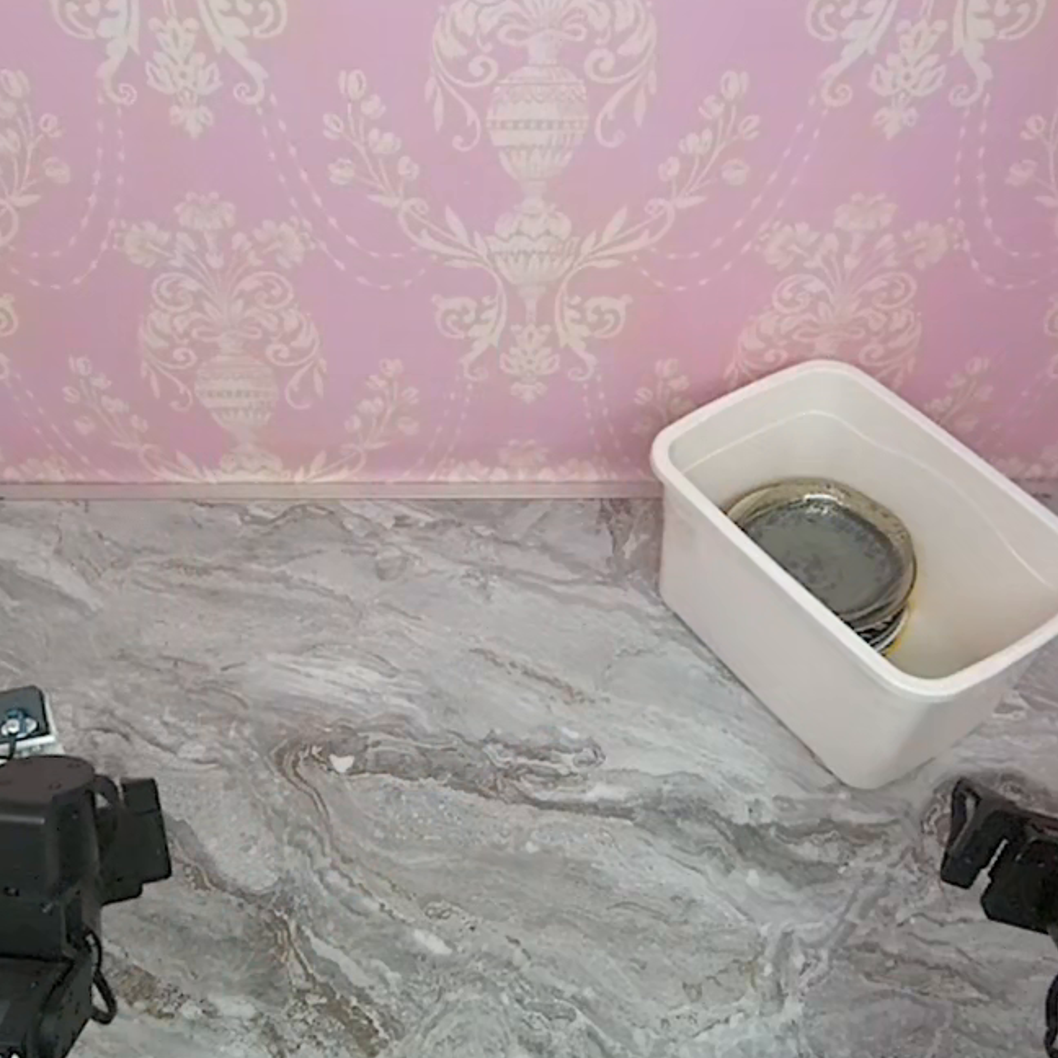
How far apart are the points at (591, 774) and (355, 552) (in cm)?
33.3
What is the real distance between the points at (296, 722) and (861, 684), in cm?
47.6
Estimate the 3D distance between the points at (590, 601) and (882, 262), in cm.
39.8
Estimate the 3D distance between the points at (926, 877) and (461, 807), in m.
0.378
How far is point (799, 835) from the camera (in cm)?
99.0
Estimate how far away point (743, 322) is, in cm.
111.9
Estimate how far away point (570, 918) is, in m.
0.947
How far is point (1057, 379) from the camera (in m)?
1.171
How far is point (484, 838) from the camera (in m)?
0.989
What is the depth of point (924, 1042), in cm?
88.5
